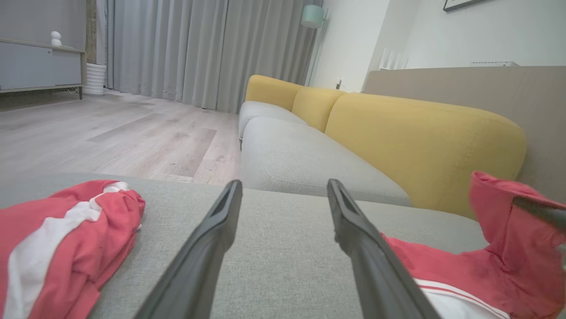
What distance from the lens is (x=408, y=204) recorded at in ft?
2.472

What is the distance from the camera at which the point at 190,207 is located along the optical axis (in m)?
0.329

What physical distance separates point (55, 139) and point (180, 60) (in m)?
2.409

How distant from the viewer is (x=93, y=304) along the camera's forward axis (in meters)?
0.160

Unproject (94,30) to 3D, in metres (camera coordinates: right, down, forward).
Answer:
(-2.135, -1.574, 2.325)

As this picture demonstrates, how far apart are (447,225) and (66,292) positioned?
0.630 meters

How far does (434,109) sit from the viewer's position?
2.715ft

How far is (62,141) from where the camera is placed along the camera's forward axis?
1.230 metres

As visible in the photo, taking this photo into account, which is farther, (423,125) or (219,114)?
(219,114)

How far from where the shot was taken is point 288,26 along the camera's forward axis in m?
3.262

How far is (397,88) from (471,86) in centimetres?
52.1

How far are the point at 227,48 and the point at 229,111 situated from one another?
0.943 metres

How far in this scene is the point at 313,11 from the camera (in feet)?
9.034

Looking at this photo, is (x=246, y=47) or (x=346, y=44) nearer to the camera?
(x=346, y=44)

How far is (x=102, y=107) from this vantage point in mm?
2108

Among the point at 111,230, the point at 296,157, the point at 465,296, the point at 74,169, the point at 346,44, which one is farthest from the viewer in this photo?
the point at 346,44

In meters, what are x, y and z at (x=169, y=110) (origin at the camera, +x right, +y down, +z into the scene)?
(-1.399, -0.717, 2.647)

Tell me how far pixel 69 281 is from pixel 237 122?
9.435 feet

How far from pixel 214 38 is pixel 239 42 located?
14.17 inches

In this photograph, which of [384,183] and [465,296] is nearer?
[465,296]

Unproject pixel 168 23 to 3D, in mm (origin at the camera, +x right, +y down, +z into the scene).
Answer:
(-1629, -2072, 2989)

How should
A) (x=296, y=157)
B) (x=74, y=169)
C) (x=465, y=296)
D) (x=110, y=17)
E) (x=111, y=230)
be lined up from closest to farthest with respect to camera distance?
(x=111, y=230)
(x=465, y=296)
(x=296, y=157)
(x=74, y=169)
(x=110, y=17)

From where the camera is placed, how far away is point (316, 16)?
2776 millimetres
